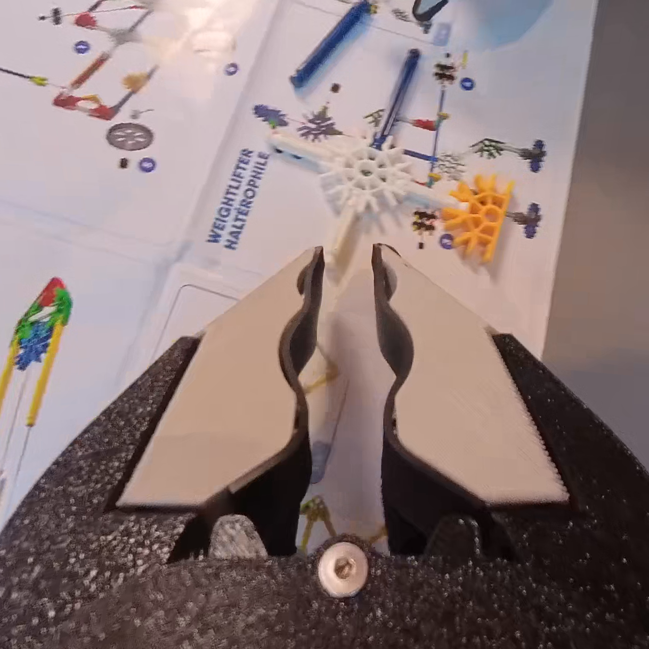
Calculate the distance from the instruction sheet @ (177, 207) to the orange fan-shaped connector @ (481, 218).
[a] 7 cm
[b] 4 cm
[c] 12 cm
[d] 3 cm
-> [c] 12 cm
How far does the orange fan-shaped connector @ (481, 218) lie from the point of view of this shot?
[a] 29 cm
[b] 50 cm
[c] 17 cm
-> [c] 17 cm
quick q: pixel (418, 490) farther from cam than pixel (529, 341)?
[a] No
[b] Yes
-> [a] No
